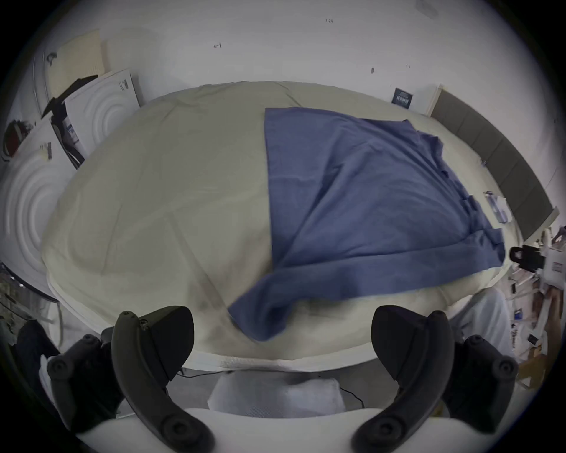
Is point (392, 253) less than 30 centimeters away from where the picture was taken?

Yes.

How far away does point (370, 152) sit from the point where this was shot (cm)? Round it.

26 centimeters.

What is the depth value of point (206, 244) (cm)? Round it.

16 centimeters.

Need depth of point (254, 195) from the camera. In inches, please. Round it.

8 inches.

